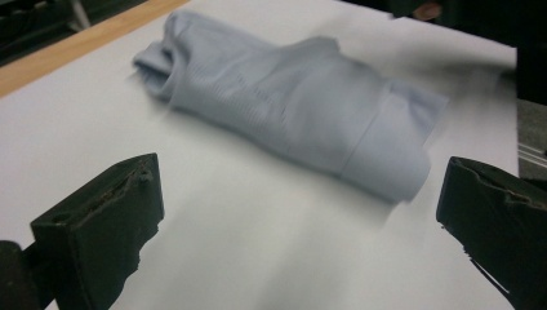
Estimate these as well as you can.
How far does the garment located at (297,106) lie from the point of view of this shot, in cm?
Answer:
About 24.2 cm.
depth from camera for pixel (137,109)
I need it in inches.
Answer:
11.8 in, roughly.
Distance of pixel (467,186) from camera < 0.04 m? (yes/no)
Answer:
No.
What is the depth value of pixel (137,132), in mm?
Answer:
Approximately 279 mm.
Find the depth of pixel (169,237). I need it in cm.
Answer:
I'd estimate 21.1 cm.
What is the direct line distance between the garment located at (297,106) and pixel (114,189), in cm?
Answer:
About 19.2 cm, straight-line.
